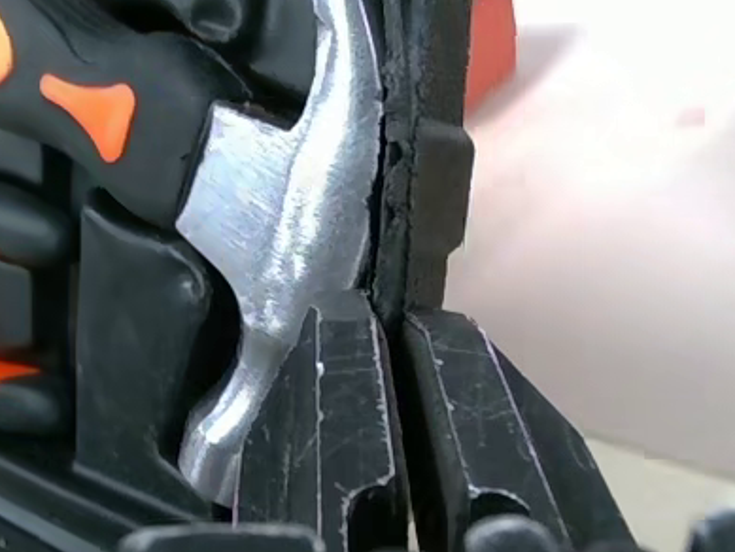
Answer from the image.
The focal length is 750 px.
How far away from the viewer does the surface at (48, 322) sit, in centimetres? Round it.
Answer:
15
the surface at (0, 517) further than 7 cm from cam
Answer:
Yep.
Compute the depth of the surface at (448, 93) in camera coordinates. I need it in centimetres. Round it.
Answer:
11
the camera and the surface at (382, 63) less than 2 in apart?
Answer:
Nope.
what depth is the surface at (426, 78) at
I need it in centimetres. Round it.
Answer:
10
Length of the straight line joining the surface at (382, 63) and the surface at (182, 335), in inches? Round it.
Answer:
2
